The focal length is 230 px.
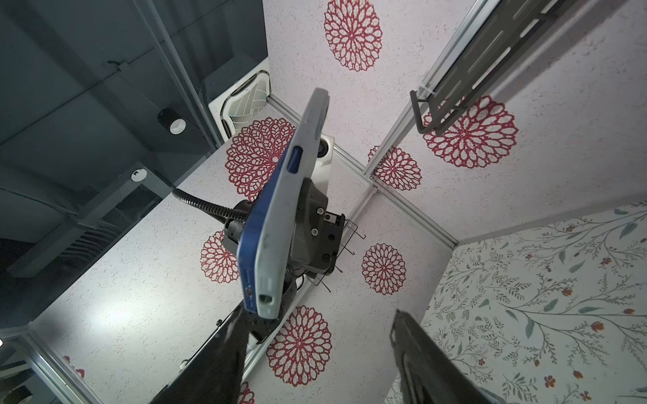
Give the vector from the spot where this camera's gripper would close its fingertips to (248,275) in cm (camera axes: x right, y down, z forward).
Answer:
(-3.0, -1.9, 0.0)

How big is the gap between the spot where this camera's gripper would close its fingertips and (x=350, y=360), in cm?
77.4

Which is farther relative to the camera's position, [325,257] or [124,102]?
[124,102]

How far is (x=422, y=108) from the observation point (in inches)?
21.14

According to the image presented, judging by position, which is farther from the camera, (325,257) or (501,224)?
(501,224)

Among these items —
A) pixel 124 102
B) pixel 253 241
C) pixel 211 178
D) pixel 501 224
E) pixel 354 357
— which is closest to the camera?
pixel 253 241

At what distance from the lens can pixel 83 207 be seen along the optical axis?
7.203ft

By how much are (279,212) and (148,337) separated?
0.86m

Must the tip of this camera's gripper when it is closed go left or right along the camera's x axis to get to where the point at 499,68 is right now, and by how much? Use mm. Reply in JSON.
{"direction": "right", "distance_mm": 271}

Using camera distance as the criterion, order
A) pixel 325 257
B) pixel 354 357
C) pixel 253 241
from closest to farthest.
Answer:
pixel 253 241, pixel 325 257, pixel 354 357

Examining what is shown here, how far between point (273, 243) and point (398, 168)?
77.5 centimetres

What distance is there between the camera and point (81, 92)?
2110mm

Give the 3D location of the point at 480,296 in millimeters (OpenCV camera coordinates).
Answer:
(404, 238, 574)

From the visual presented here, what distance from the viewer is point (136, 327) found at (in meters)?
0.68

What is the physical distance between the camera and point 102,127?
7.821 feet

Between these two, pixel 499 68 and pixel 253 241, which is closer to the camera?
pixel 253 241

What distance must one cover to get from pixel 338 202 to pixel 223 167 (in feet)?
1.52

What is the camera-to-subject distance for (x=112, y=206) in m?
2.33

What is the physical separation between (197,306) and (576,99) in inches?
40.22

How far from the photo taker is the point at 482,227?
73.7 cm

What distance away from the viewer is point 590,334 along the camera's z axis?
0.34m

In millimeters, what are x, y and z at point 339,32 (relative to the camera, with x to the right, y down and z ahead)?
(45, -397, 583)

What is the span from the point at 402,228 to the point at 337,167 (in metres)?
0.34

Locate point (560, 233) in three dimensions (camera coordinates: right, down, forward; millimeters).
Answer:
(517, 75, 489)

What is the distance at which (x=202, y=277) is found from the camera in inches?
29.22

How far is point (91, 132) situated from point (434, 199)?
3.22 m

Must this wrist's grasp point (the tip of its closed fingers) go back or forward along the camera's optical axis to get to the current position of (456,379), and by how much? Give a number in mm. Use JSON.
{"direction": "back", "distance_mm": 33}
